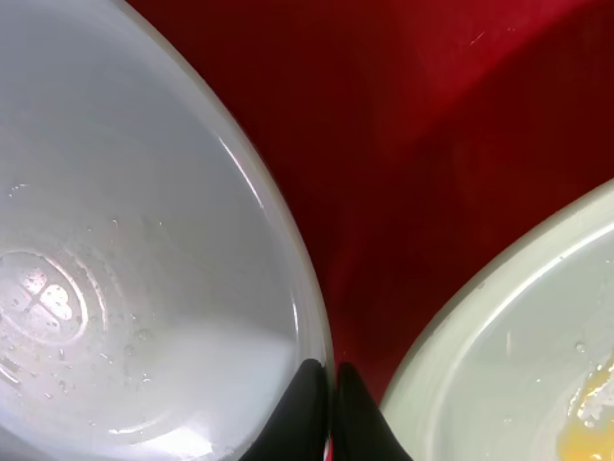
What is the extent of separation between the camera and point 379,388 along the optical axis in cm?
10.6

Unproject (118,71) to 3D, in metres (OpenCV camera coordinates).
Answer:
(-0.043, -0.037, 0.097)

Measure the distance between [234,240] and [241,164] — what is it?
0.72 inches

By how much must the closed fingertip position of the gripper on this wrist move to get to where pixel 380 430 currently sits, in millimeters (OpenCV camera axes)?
(7, -4, -33)

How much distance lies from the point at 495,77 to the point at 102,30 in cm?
8.6

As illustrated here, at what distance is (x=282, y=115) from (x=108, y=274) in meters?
0.068

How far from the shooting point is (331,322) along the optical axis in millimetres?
102

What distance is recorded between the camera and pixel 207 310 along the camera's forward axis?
0.112 m

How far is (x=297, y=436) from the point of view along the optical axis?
0.061 metres

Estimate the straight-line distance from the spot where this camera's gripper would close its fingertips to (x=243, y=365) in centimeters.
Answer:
2.9

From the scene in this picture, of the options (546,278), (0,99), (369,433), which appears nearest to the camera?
(369,433)

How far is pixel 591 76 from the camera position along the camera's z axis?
7.2 cm

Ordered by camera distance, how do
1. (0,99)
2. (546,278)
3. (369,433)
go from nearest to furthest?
(369,433), (546,278), (0,99)

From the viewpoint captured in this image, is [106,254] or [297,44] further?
[106,254]

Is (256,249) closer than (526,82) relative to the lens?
No

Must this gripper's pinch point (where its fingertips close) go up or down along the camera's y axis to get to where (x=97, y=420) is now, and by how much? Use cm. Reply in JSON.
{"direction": "down", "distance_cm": 2.7}

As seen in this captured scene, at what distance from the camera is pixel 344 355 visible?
10.5 cm

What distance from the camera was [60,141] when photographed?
10.7 centimetres

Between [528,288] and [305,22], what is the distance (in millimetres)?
72

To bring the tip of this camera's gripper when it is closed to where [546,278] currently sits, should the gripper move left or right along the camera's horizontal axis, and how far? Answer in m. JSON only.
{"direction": "right", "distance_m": 0.045}

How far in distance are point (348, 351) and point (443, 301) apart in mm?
27

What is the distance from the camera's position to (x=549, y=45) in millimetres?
73

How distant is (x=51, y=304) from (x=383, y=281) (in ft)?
0.325

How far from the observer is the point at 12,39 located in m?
0.101

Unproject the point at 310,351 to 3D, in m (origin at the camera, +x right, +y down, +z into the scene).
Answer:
(0.001, 0.030, 0.105)

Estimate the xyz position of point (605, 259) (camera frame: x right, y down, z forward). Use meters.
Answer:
(0.059, 0.006, 0.079)

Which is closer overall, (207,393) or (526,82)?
(526,82)
